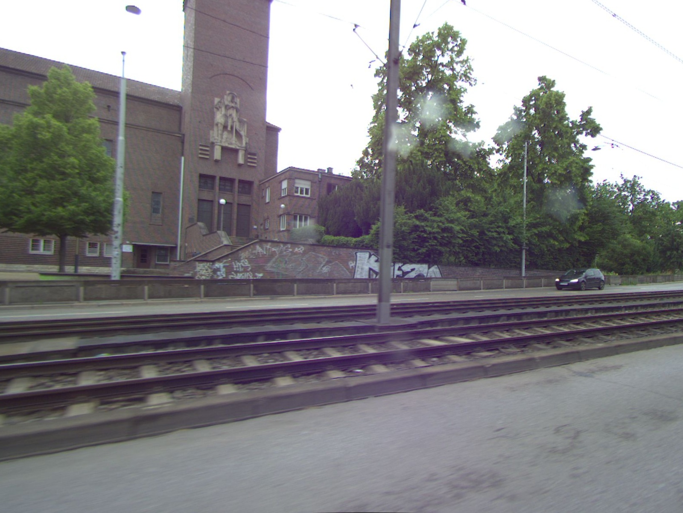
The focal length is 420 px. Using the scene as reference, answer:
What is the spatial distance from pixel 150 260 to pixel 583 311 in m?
41.7

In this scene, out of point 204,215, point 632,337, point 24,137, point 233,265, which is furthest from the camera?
point 204,215

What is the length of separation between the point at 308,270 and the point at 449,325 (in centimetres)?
1497

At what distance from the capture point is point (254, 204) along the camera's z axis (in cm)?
4464

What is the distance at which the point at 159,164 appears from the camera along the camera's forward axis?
43.4 metres

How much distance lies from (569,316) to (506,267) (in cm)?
2155

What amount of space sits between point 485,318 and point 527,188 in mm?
26937

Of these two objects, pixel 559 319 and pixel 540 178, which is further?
pixel 540 178

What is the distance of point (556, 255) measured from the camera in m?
33.3

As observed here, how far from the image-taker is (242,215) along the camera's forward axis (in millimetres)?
44845

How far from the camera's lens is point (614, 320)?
10.1 metres

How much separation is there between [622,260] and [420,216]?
3387cm

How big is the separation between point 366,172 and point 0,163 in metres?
24.7

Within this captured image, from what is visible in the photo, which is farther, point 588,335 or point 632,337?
point 588,335

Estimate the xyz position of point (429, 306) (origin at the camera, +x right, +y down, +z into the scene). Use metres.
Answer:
(2.34, 1.28, 11.01)

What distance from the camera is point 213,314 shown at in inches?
388

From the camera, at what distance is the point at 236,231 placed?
4448cm

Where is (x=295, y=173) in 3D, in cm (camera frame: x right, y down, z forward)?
(-406, -710, 3801)

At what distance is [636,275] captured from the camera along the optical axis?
39.6 meters

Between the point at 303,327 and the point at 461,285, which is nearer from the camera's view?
the point at 303,327

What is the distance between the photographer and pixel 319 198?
121ft

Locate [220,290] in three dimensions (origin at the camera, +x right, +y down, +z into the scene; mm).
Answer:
(-5263, 1423, 18649)

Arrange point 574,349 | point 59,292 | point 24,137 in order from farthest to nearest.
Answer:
point 24,137
point 59,292
point 574,349
